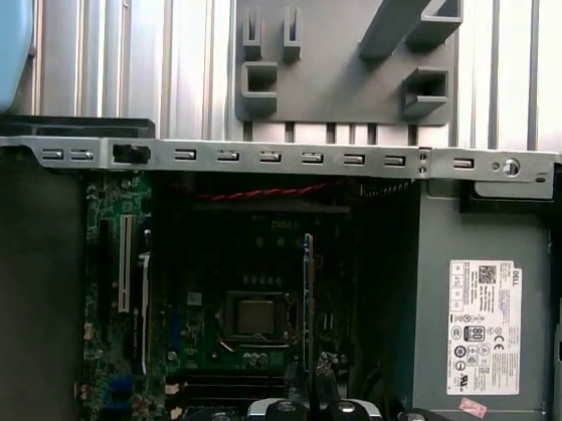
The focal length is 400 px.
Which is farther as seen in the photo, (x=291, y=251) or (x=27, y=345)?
(x=291, y=251)

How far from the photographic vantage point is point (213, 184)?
224 mm

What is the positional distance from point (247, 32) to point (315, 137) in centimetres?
11.0

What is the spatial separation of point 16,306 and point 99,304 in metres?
0.10

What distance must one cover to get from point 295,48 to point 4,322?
0.30m

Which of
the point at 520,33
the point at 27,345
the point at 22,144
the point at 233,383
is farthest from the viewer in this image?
the point at 520,33

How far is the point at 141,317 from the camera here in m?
0.29

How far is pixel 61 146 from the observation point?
8.12 inches

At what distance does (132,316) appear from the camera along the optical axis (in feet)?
1.15

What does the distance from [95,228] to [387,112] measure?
292 millimetres

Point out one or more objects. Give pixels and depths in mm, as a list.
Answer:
- processor socket (255, 317): 356 mm
- power supply (481, 319): 225 mm

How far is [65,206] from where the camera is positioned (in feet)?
1.09

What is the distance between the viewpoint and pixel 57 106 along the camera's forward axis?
375 mm

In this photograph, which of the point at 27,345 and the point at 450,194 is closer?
the point at 450,194

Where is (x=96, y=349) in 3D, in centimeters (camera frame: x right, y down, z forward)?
(-16.8, 12.6, 35.6)

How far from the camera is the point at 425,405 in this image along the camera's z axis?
0.22m

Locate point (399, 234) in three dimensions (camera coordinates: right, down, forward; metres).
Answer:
(0.078, 0.016, 0.262)

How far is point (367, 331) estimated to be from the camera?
33.9 centimetres
